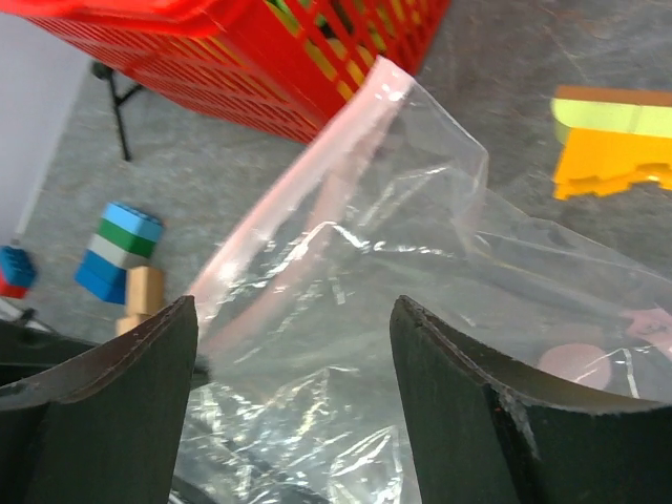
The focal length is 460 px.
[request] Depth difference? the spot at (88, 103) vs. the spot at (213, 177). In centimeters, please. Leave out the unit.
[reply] 15
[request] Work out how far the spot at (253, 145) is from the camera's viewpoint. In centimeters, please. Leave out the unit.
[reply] 46
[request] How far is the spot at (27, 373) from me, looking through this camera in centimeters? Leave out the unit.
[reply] 16
